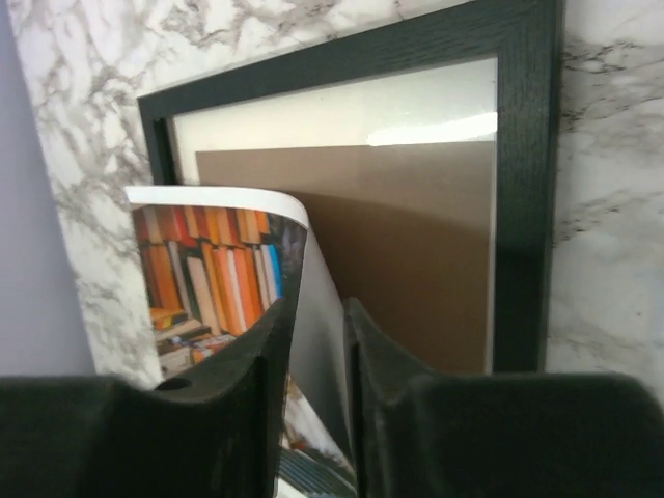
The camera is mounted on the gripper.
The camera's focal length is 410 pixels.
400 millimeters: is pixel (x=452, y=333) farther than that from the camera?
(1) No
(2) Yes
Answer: (1)
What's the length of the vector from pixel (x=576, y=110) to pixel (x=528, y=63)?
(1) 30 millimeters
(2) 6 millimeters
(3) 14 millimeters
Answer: (1)
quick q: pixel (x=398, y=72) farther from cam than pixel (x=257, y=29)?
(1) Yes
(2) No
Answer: (2)
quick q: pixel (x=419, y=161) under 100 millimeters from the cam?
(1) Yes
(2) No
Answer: (2)
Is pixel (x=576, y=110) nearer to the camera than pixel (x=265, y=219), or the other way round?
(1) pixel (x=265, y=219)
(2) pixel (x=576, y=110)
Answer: (2)
